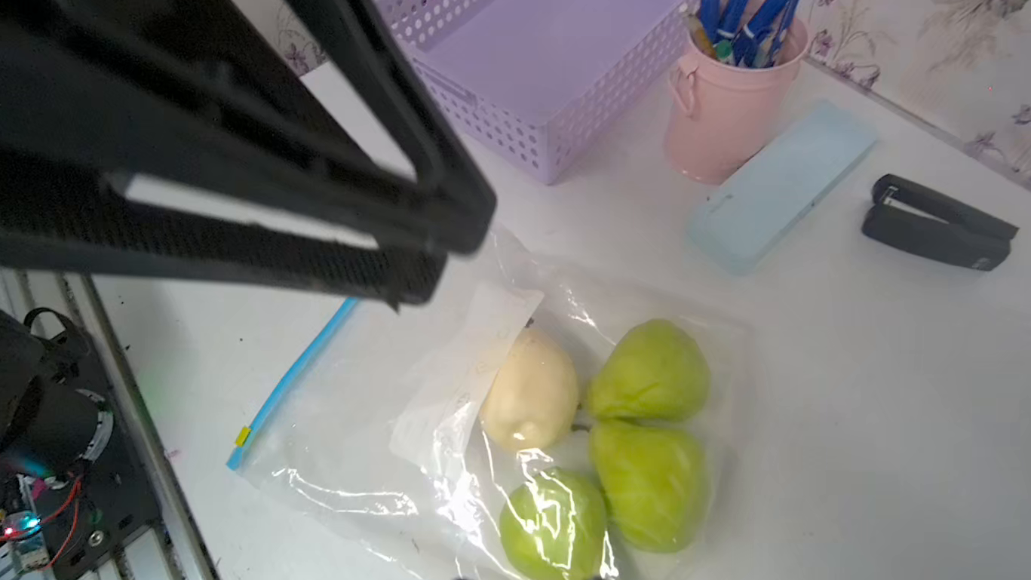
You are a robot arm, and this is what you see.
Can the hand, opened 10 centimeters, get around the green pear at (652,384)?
yes

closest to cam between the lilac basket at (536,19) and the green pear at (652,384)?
green pear

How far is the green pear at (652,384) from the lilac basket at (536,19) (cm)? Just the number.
47

